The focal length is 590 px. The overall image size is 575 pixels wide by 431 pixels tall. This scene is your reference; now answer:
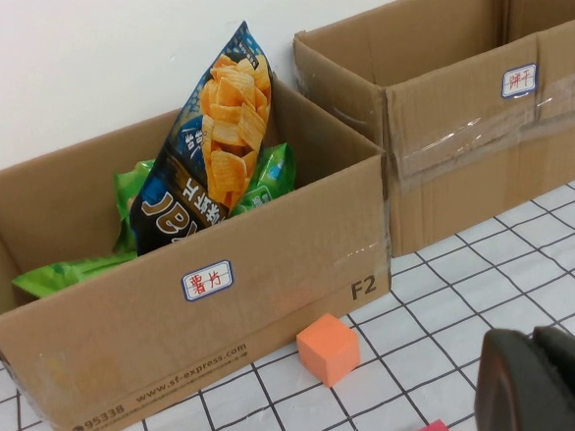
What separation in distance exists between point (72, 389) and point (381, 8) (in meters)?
0.467

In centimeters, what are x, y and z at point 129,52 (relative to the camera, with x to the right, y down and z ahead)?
(-14.8, -15.3, 56.1)

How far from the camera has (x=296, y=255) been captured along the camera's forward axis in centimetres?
46.5

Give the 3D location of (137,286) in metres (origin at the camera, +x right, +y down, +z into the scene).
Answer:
(-0.103, 0.049, 0.410)

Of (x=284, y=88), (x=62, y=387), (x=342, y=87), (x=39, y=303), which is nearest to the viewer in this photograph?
(x=39, y=303)

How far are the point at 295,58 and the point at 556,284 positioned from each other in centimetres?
33.3

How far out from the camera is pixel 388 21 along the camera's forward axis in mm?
630

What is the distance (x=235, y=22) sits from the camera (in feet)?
1.927

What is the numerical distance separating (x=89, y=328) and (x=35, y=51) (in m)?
0.267

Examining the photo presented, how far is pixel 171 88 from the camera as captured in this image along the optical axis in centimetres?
59.3

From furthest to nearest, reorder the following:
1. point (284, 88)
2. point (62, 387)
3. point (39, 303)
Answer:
point (284, 88) → point (62, 387) → point (39, 303)

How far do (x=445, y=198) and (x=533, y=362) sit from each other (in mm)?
484

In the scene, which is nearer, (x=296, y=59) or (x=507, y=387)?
(x=507, y=387)

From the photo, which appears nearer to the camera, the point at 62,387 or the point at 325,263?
the point at 62,387

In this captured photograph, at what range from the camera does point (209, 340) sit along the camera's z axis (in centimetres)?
46.7

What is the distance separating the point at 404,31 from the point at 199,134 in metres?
0.305

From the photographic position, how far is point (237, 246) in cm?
43.5

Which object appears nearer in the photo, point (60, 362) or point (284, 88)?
point (60, 362)

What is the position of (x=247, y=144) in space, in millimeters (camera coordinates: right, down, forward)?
(-34, -61, 507)

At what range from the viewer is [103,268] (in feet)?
1.579

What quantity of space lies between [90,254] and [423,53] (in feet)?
1.389

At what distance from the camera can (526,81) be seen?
1.710 ft

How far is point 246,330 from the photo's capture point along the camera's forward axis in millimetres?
480
